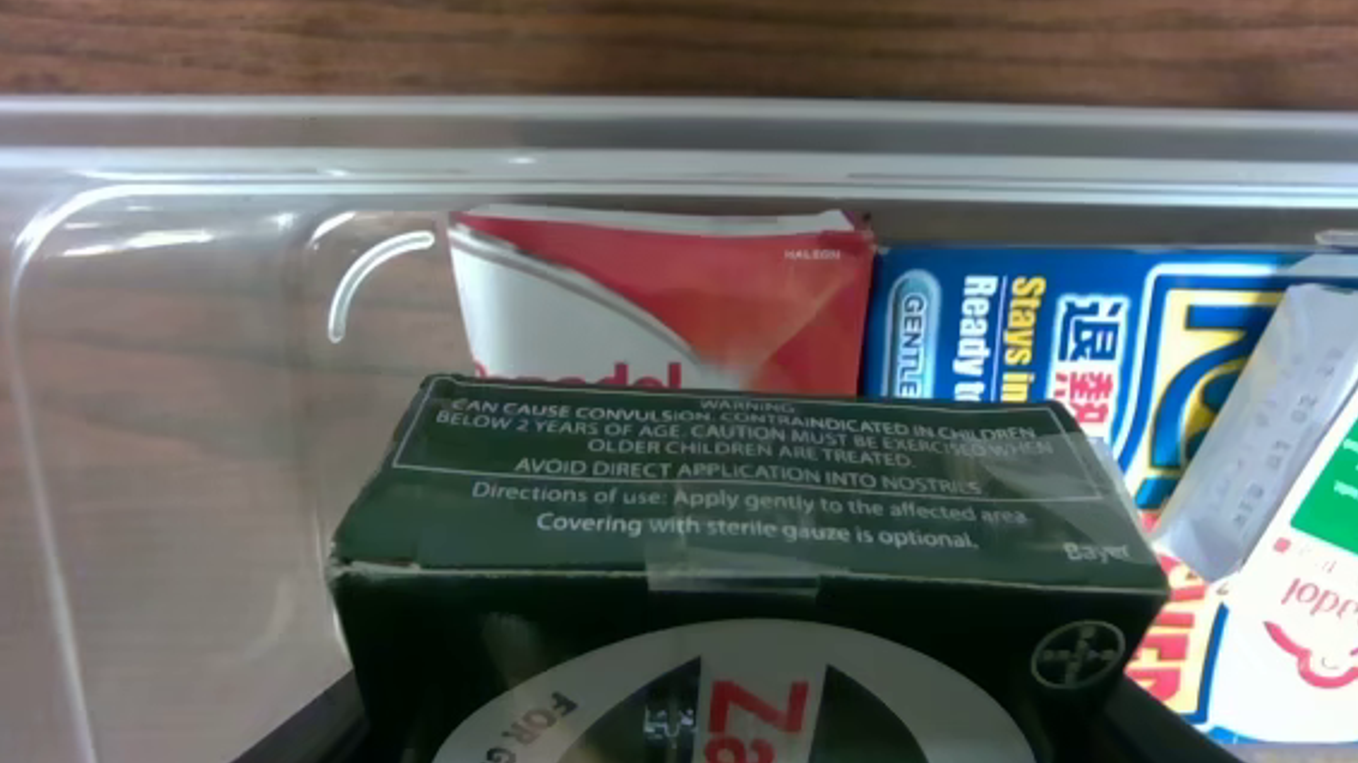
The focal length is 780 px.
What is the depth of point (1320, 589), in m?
0.124
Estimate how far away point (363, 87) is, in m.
0.155
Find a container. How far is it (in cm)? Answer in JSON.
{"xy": [197, 322], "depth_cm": 16.5}
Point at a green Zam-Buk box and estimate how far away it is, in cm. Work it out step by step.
Location: (704, 598)
Edges: (334, 591), (1164, 591)
Size in pixels = 1164 - 334 = 830 px
Real size ≈ 6.1 cm
Depth = focal length * real size / size in pixels = 780 * 6.1 / 830 = 5.7 cm
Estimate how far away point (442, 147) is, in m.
0.158
